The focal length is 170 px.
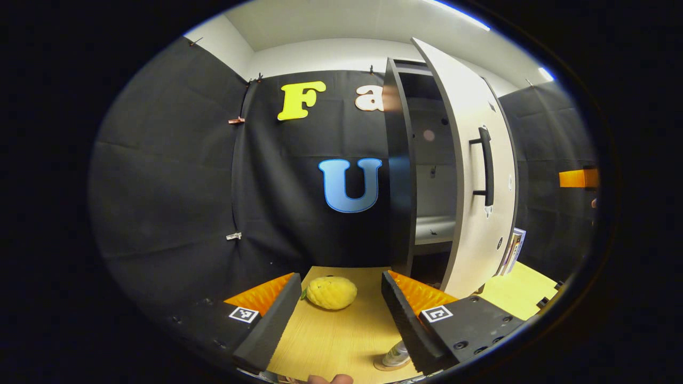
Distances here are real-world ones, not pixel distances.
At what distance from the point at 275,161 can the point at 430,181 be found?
736 millimetres

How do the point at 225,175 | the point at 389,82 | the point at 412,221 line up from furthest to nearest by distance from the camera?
the point at 225,175
the point at 389,82
the point at 412,221

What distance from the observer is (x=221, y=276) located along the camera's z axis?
1.918 feet

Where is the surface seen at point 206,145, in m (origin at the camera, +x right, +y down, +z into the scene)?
(-0.601, -0.248, 0.555)

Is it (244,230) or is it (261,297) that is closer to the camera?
(261,297)

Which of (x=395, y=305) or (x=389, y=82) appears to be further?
(x=389, y=82)

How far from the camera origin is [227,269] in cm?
63.7

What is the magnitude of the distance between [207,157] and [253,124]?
13.45 inches

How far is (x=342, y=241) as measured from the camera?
2.804ft

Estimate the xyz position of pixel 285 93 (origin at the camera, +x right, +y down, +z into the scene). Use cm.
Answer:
(-31.7, -66.0, 78.1)

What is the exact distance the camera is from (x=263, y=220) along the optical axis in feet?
2.76

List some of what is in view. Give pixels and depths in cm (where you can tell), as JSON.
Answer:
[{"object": "light shelf", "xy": [433, 229], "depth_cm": 45.9}, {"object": "round coaster", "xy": [382, 367]}, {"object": "cabinet", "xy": [397, 160]}, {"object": "wooden tabletop", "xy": [331, 336]}, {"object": "dark bar handle", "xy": [486, 165]}]

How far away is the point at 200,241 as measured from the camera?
0.52 m

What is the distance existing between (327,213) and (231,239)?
53.7 cm

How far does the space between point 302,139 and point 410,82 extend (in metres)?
0.59

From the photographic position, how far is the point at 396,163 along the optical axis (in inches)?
20.44

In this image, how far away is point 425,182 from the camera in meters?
0.63

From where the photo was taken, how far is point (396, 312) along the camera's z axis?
0.09m
